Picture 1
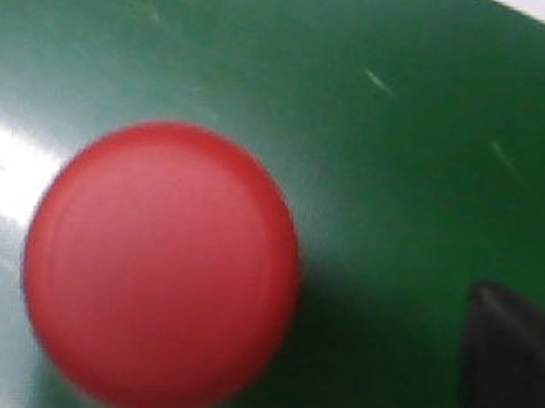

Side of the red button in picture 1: left.
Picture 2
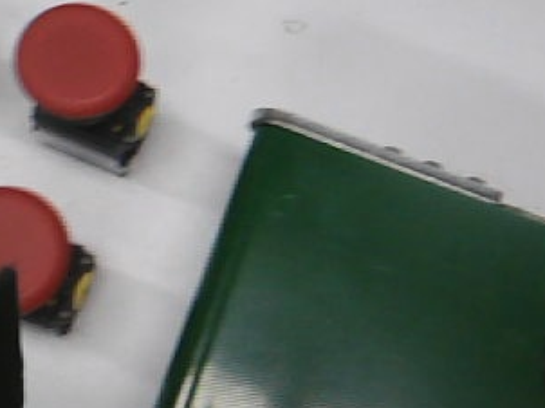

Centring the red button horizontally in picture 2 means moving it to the right.
